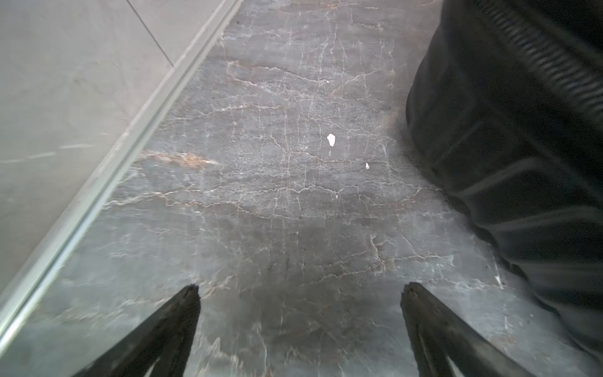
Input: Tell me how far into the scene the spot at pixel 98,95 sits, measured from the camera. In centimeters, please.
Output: 21.4 centimeters.
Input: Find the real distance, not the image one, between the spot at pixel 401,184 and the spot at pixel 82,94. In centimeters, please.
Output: 29.7 centimeters.
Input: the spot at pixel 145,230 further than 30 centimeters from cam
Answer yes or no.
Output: No.
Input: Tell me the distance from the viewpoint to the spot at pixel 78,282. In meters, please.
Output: 0.146 meters.
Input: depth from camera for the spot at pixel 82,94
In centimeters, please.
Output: 20.2 centimeters.
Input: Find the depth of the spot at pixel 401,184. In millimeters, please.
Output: 152 millimeters.
